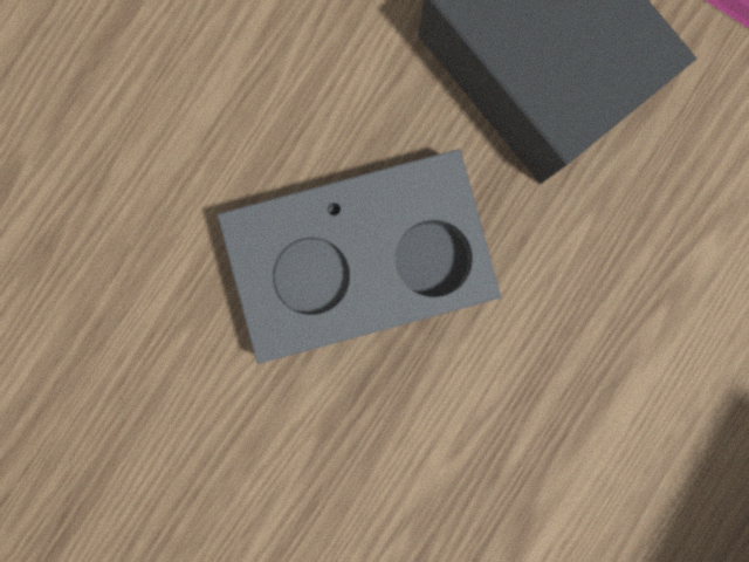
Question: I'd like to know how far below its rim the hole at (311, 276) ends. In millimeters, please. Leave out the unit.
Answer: 8

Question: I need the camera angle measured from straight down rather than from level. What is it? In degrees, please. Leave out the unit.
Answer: 2

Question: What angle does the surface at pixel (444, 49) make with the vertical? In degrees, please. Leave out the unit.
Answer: 0

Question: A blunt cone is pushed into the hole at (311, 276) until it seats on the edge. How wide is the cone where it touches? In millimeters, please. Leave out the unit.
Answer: 26

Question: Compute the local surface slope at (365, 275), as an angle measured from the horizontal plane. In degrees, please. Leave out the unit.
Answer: 0

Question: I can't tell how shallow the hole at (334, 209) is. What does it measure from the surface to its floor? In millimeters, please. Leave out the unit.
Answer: 8

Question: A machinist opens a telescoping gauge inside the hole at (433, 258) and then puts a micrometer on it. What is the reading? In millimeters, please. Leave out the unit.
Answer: 26

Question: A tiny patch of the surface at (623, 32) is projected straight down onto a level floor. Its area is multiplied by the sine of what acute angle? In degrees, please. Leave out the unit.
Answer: 90

